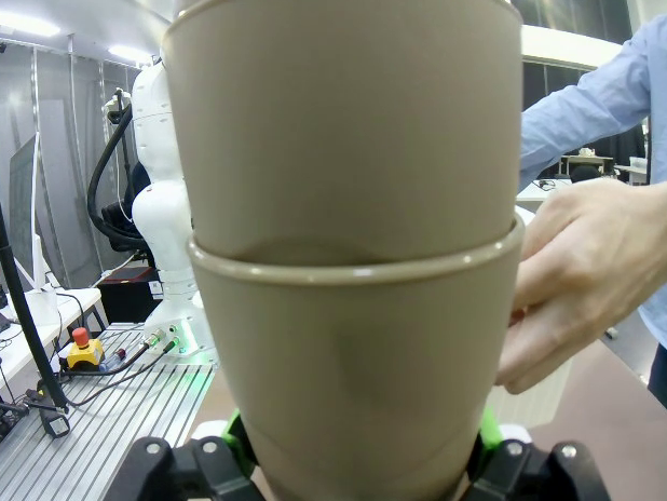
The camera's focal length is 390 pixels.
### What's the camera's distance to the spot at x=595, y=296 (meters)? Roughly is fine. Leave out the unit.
0.14

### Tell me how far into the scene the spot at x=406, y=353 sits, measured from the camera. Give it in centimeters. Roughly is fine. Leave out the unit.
6

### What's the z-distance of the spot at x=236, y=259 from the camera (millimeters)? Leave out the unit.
63

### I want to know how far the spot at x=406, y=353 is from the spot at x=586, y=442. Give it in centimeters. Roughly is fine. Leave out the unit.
42

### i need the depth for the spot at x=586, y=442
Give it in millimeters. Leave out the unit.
326

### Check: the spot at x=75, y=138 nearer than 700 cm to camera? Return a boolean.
true

